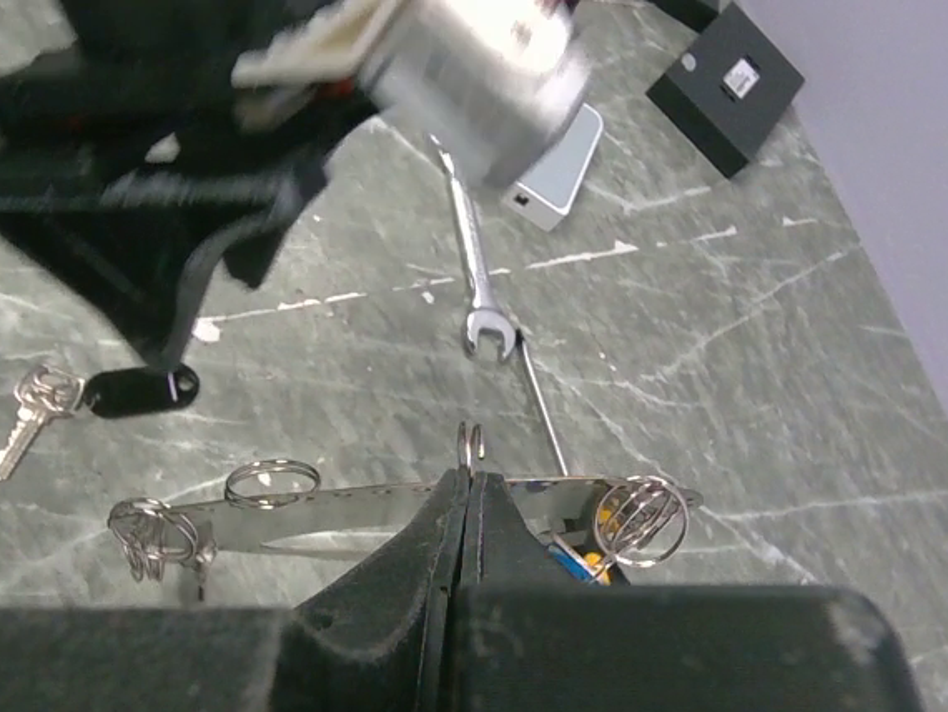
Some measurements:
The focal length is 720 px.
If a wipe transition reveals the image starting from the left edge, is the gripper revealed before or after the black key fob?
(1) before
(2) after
2
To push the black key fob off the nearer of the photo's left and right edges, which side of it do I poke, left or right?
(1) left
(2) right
2
